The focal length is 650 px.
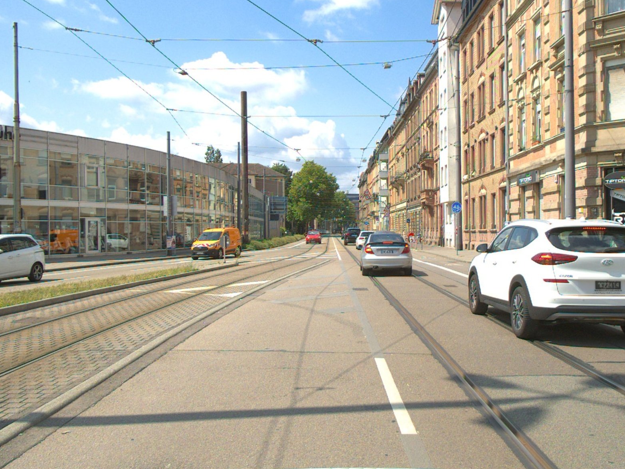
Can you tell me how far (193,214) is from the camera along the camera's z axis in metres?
54.3

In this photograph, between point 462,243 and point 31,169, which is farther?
point 462,243

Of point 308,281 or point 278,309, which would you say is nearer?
point 278,309

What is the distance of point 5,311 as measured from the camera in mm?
12152

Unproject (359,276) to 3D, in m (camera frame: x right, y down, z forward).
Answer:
(1.50, 1.27, 20.59)

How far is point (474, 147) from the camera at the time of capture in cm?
4274

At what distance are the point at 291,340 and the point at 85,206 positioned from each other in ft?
114

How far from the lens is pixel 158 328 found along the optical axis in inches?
397

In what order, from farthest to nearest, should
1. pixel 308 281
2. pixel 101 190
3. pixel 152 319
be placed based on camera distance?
pixel 101 190 → pixel 308 281 → pixel 152 319

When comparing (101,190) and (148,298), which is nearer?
(148,298)

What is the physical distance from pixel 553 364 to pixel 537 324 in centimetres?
134

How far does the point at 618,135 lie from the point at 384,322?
1599cm

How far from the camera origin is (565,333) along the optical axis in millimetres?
9059

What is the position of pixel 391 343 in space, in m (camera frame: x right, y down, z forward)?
(1.07, 1.40, 8.70)

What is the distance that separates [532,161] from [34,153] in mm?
27977

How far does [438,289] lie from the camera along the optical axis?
1613cm

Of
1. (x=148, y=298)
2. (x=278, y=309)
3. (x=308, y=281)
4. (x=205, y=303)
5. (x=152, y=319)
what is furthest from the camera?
(x=308, y=281)

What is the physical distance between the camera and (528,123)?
100ft

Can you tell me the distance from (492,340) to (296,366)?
9.98 feet

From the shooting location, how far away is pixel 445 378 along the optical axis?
264 inches

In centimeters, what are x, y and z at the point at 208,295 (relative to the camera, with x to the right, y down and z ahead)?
(-245, 135, 1532)

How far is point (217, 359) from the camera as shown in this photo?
769 cm

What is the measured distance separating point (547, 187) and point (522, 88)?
635 cm
